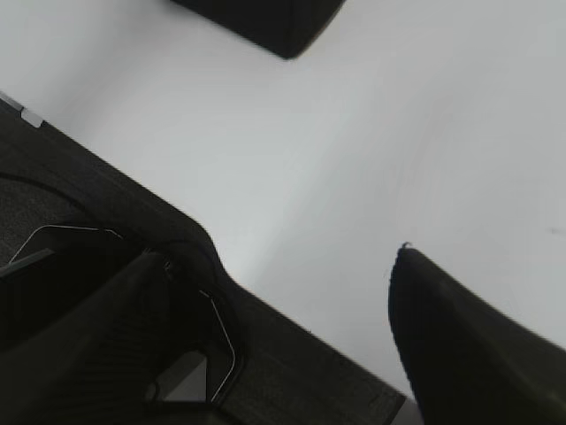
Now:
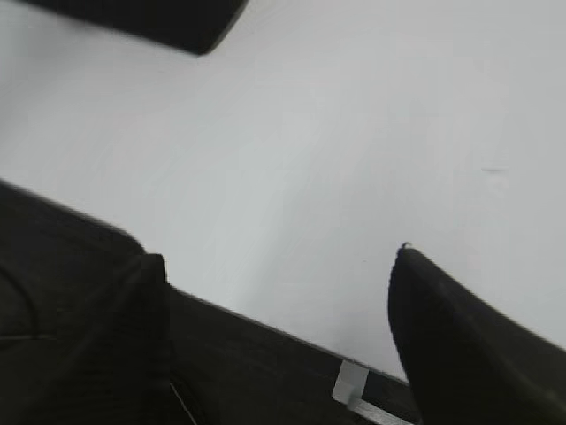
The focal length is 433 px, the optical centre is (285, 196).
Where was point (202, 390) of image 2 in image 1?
[230, 300]
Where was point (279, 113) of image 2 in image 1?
[352, 136]
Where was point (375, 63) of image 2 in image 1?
[459, 96]
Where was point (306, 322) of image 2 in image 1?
[340, 339]
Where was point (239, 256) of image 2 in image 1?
[292, 269]
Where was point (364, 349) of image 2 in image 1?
[386, 372]
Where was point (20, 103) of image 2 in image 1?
[115, 84]
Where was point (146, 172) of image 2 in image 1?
[221, 174]
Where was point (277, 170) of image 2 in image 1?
[339, 194]
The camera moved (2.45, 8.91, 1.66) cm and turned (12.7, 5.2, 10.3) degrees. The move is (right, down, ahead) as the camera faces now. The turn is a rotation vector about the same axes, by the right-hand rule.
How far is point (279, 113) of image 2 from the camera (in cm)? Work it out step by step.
Same point in image 1: (352, 136)
Lens distortion: small
Without the rotation = (352, 136) rotated by (-12.7, -5.2, -10.3) degrees = (309, 225)
Shift in y = 225 − 113 = 112 px
Pixels from centre = 225 − 196 = 29 px
Depth = (focal length × move down − pixels from centre × move ahead) / shift = (433 × 8.91 − 29 × 1.66) / 112 = (3858.03 − 48.14) / 112 = 3809.89 / 112 = 34.0 cm
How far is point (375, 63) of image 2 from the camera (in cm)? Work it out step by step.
Same point in image 1: (459, 96)
Lens distortion: small
Without the rotation = (459, 96) rotated by (-12.7, -5.2, -10.3) degrees = (399, 171)
Shift in y = 171 − 63 = 108 px
Pixels from centre = 171 − 196 = -25 px
Depth = (focal length × move down − pixels from centre × move ahead) / shift = (433 × 8.91 − (-25) × 1.66) / 108 = (3858.03 − (-41.5)) / 108 = 3899.53 / 108 = 36.1 cm
